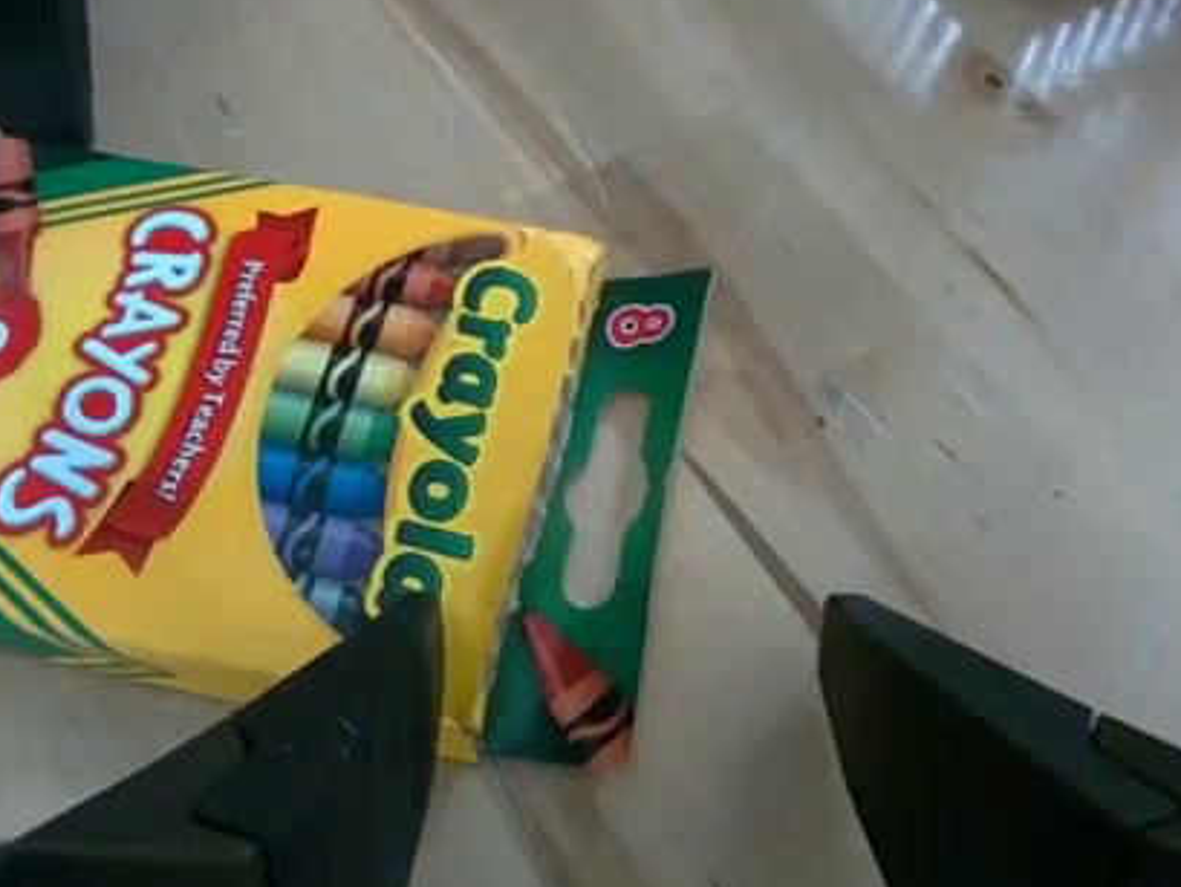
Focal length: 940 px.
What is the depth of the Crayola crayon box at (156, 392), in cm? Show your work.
True span ≈ 6.6 cm
Endpoints: (93, 666), (207, 174)
Span in the image = sqrt((207 - 93)^2 + (666 - 174)^2) = 505 px
Depth = focal length * true span / span in the image = 940 * 6.6 / 505 = 12.3 cm
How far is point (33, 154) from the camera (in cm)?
13.2
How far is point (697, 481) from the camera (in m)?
0.125
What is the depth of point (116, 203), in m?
0.127
